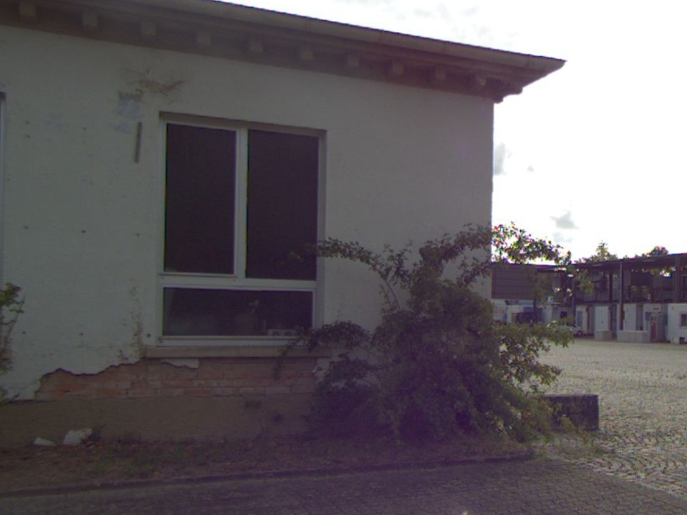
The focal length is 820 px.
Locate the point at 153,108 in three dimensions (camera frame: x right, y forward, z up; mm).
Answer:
(-1816, 8602, 1394)

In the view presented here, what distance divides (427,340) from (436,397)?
57cm

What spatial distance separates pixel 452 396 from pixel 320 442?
1315 millimetres

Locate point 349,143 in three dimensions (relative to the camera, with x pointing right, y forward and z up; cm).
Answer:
(9, 903, 117)

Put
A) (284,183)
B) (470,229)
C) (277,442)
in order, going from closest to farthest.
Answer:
(277,442) → (470,229) → (284,183)

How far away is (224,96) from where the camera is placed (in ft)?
28.4

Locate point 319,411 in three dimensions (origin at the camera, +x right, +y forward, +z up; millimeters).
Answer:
(-232, 8754, -1561)

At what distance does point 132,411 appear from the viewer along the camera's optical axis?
27.2 ft

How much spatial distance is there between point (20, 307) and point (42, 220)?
2.59ft

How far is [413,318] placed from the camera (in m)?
8.09

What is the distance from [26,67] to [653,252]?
71530 mm

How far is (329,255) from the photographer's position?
892 centimetres

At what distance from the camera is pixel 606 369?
22.0m

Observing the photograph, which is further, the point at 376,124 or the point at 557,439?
the point at 376,124

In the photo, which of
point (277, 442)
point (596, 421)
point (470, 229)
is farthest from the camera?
point (596, 421)

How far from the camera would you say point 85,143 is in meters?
8.26

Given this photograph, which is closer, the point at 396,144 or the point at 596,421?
the point at 396,144

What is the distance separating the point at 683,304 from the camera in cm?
5870

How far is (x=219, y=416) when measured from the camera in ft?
28.0

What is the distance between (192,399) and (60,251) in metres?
1.79

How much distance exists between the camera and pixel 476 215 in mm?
9455

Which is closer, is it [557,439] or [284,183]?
[557,439]

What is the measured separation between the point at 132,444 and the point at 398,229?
135 inches
